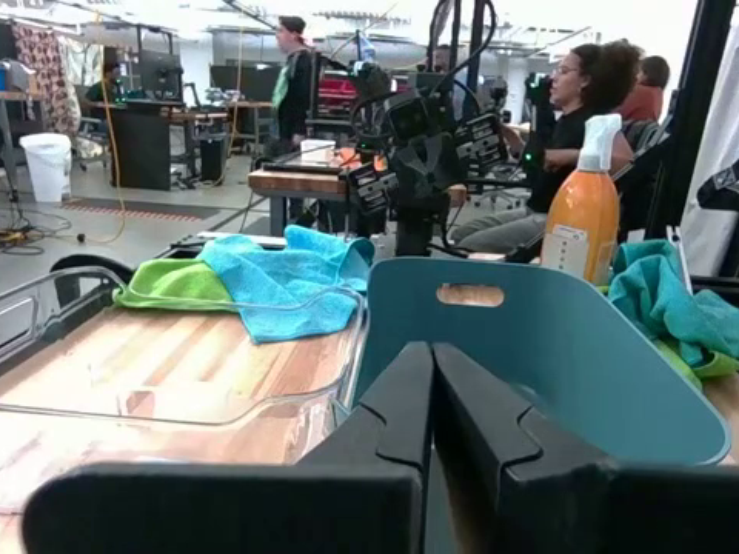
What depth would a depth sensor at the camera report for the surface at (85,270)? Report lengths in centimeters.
62.7
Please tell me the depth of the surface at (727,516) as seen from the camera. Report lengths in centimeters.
3.4
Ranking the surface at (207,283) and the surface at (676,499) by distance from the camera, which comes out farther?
surface at (207,283)
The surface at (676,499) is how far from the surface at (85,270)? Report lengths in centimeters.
70.1
